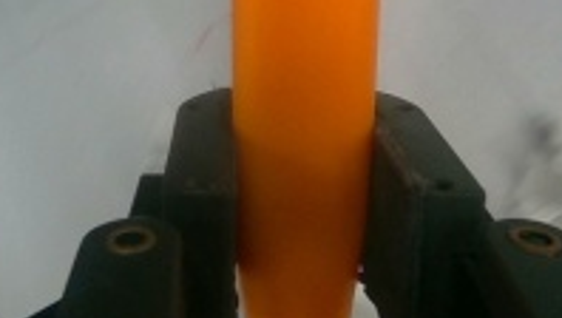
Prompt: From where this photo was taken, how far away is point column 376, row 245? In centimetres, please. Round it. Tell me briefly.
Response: The depth of point column 376, row 245 is 9 cm.

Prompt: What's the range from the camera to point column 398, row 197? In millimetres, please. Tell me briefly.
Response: From the lens, point column 398, row 197 is about 82 mm away.

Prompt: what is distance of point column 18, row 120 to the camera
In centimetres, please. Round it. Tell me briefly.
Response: The estimated depth of point column 18, row 120 from the camera is 24 cm.

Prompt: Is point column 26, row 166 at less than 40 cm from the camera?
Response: yes

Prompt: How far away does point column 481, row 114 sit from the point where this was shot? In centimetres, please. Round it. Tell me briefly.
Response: Point column 481, row 114 sits 20 cm from the camera.

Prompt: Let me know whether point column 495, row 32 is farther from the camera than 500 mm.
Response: no

